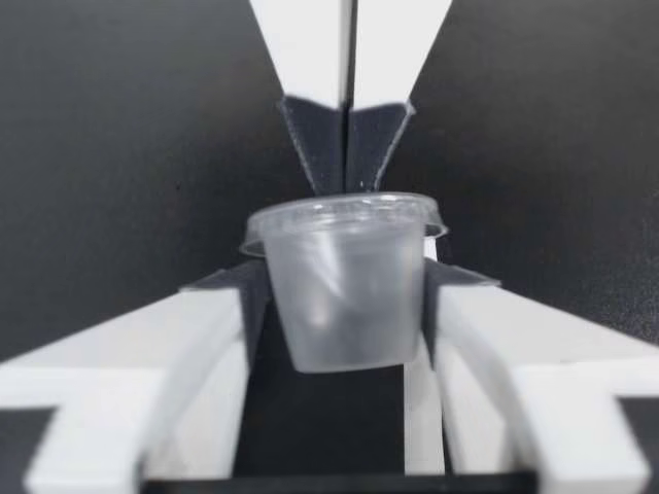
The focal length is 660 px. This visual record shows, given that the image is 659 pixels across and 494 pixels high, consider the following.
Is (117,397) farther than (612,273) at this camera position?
No

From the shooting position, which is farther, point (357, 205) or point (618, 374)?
point (357, 205)

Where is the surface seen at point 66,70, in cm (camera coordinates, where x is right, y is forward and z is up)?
(-8.1, 18.7, 5.0)

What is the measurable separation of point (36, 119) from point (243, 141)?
0.190 feet

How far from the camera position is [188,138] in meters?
0.177

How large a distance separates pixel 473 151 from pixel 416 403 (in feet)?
0.225

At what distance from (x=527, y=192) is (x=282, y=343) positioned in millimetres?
73

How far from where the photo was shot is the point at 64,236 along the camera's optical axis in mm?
164

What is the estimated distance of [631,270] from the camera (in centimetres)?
15.9

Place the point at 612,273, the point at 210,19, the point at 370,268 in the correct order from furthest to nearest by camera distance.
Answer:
the point at 210,19 → the point at 612,273 → the point at 370,268

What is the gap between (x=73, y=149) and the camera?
0.176 metres

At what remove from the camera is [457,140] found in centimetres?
17.5

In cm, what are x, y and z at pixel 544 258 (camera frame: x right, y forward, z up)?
(4.7, 16.0, -0.4)

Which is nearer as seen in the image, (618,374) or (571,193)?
(618,374)

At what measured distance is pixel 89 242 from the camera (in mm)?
164

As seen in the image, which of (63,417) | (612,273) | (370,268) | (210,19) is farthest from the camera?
(210,19)

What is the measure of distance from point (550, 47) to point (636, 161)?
0.139 ft

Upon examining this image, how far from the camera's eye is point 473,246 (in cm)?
16.2

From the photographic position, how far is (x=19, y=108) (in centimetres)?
18.2

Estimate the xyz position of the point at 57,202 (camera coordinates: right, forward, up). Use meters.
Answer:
(-0.075, 0.169, 0.011)

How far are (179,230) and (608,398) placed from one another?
0.407ft

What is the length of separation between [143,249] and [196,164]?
2.7 centimetres

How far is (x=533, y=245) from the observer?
6.37 inches
